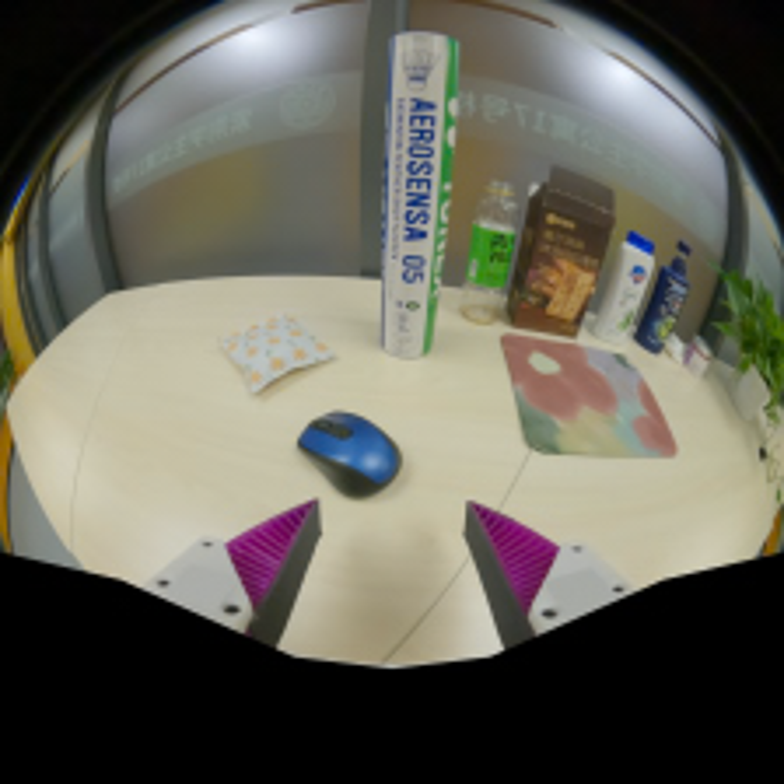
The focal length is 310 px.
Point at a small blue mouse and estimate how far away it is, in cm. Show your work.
Location: (348, 449)
Edges: (326, 476), (375, 427)
Size in pixels = sqrt((375 - 326)^2 + (476 - 427)^2) = 69 px
Real size ≈ 5.7 cm
Distance from the camera = focal length * real size / size in pixels = 310 * 5.7 / 69 = 25.6 cm
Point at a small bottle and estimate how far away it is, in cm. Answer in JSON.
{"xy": [495, 232], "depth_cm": 33.6}
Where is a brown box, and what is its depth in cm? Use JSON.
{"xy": [568, 222], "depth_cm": 30.3}
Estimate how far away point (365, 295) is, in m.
0.485
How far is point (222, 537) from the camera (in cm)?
20.1
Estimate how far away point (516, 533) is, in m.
0.117
